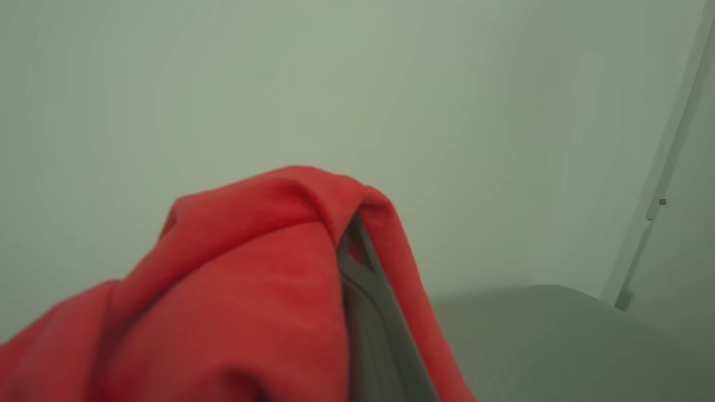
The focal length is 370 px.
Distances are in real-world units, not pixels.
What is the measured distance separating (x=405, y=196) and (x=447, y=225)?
0.124 m

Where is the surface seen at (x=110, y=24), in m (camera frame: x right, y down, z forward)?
(-0.257, -0.184, 0.360)

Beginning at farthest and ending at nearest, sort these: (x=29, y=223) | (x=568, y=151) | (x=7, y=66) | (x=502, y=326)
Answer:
(x=568, y=151), (x=502, y=326), (x=29, y=223), (x=7, y=66)

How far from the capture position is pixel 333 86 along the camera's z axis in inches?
19.47

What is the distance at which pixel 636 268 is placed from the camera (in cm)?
89.6

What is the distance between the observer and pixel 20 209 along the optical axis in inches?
14.78

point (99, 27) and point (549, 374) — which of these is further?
point (549, 374)

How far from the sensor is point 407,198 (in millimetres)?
608

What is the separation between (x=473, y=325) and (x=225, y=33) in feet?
1.832

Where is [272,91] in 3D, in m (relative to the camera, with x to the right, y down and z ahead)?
(-0.109, -0.141, 0.459)

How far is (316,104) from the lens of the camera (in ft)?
1.615

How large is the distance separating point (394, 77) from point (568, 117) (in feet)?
1.293

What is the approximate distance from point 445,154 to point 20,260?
60.7cm

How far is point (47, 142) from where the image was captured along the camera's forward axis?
0.368 m

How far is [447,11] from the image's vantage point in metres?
0.534

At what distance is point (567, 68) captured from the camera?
663mm

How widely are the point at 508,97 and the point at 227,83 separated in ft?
1.541

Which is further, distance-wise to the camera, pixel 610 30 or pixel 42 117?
pixel 610 30

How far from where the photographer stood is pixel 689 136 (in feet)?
2.620

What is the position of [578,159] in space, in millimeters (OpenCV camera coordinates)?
(461, -86, 766)

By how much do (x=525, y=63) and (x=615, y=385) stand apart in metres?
0.518

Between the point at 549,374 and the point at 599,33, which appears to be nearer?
the point at 549,374

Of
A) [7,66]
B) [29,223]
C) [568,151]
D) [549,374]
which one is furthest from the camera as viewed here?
[568,151]
